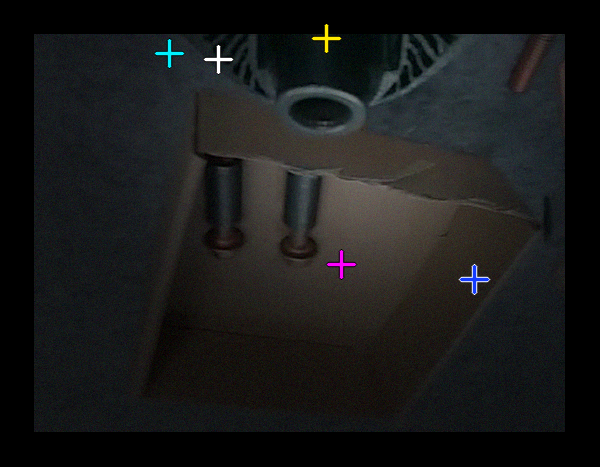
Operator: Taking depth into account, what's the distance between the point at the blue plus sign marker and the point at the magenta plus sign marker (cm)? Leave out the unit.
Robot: 7.3
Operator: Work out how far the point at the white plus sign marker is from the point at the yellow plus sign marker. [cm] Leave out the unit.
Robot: 2.0
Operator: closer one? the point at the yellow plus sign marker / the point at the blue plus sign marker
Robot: point at the yellow plus sign marker
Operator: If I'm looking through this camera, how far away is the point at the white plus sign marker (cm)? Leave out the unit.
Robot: 10.3
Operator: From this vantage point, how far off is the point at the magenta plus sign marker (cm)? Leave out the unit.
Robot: 31.9
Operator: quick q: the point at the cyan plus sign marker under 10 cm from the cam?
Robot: nope
